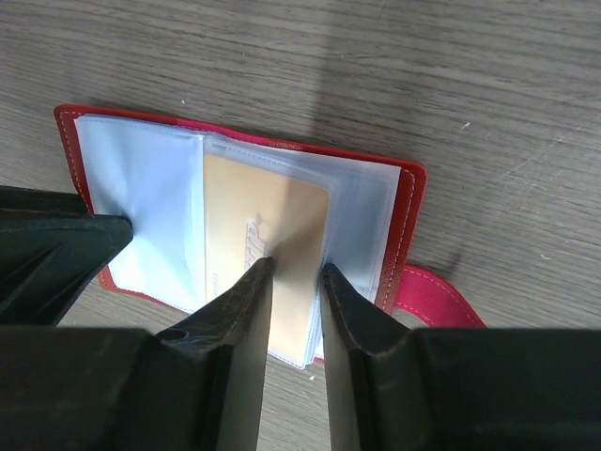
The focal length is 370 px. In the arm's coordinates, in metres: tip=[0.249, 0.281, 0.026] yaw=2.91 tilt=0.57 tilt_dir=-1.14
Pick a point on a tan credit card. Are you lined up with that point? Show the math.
Tan credit card: pixel (261, 211)
Where the gripper would land: (297, 266)
Offset right in the image ~ -0.015 m
Offset up in the image ~ 0.021 m
Image right, in the arm's axes = (cos(yaw), sin(yaw)) = (cos(2.91), sin(2.91)) = (-0.973, 0.230)
Image up, in the arm's axes = (-sin(yaw), cos(yaw)) = (-0.230, -0.973)
Move = offset right * image right + offset up * image up = -0.015 * (-0.973, 0.230) + 0.021 * (-0.230, -0.973) = (0.010, -0.024) m
New position = tip + move = (0.249, 0.281) + (0.010, -0.024) = (0.259, 0.257) m
Length of the move = sqrt(0.010**2 + (-0.024)**2) = 0.026 m
Lined up (within 0.02 m)? 0.026 >= 0.02, so no
